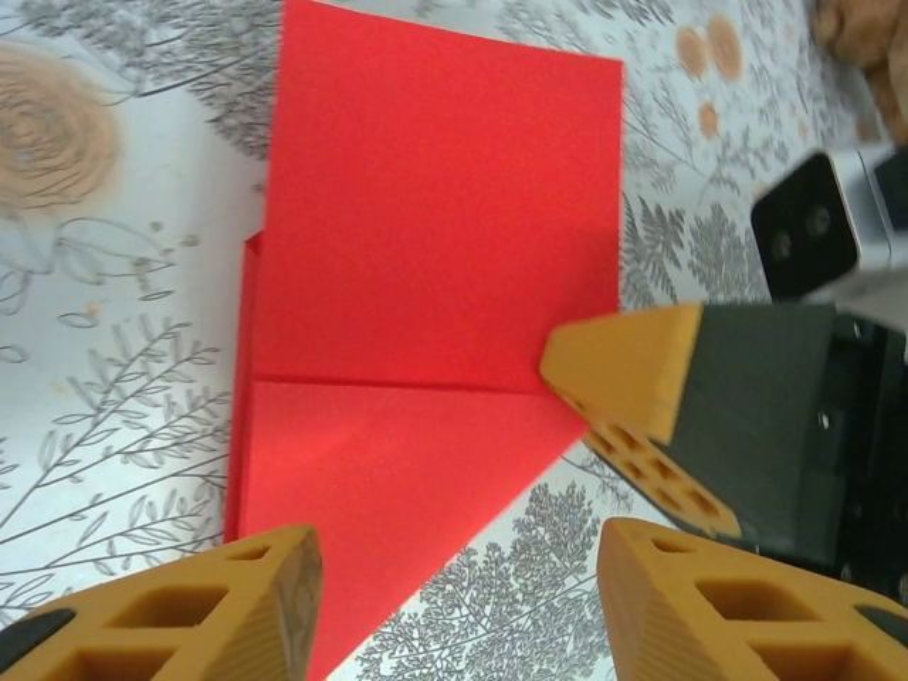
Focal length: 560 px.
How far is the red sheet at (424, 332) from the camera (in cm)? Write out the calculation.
Physical size ≈ 16.1 cm
Endpoints: (383, 619), (468, 37)
Size in the image = √((468 - 383)² + (619 - 37)²) = 588 px
Depth = focal length · physical size / size in the image = 560 · 16.1 / 588 = 15.3 cm
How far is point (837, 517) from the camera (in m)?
0.124
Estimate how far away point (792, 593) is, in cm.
6.6
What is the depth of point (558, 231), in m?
0.156
